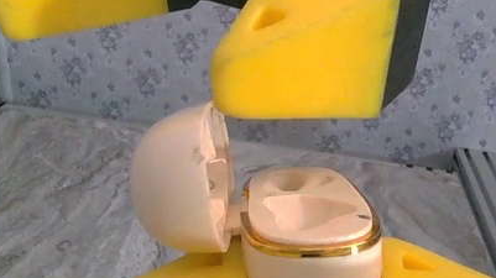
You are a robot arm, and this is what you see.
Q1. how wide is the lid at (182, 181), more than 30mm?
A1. no

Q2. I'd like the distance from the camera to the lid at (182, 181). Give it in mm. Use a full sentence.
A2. The estimated depth of the lid at (182, 181) from the camera is 70mm.

